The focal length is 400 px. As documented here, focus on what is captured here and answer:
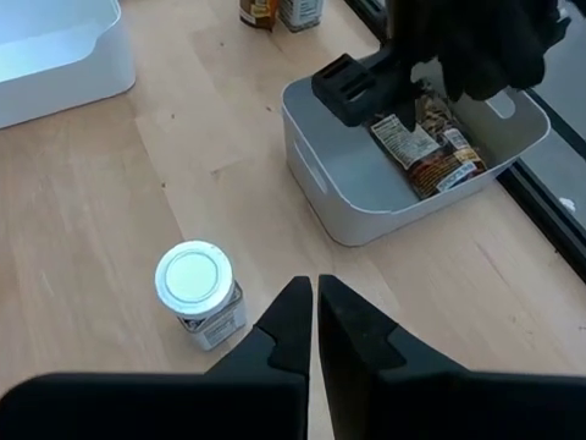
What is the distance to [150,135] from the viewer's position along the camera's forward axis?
0.40 meters

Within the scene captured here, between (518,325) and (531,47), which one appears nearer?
(531,47)

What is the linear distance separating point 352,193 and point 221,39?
0.25 m

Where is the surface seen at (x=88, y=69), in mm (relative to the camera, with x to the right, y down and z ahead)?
(-198, -146, 372)

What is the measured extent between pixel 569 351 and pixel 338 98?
273 mm

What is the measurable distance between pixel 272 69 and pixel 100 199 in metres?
0.24

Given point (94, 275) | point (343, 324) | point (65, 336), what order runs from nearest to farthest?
point (343, 324), point (65, 336), point (94, 275)

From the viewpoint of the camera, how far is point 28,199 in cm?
35.5

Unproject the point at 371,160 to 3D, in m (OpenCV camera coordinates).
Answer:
(0.077, -0.059, 0.396)

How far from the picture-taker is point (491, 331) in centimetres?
32.9

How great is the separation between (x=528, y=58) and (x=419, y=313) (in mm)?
200

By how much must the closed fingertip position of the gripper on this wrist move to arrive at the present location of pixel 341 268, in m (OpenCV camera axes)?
(0.036, 0.023, 0.235)

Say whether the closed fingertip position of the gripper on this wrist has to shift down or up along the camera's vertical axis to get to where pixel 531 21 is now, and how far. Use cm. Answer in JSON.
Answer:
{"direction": "up", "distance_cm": 13.6}

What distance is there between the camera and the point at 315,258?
0.35m

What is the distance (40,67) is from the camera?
1.388 feet

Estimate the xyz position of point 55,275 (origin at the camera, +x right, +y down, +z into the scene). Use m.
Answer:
(-0.202, 0.047, 0.324)

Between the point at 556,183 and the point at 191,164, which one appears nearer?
the point at 191,164

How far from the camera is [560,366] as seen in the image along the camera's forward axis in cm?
32.0

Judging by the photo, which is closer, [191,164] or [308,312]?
[308,312]

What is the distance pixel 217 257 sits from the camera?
23.0cm

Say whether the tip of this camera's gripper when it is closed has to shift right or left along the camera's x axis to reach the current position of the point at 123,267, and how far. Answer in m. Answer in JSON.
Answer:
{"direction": "left", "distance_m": 0.151}

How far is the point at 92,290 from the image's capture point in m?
0.32

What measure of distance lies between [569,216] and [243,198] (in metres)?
0.29

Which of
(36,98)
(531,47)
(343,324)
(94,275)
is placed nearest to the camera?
(343,324)

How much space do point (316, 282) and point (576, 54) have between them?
2019 mm

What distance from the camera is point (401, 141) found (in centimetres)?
38.5

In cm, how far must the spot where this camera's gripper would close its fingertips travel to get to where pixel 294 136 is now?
22.6
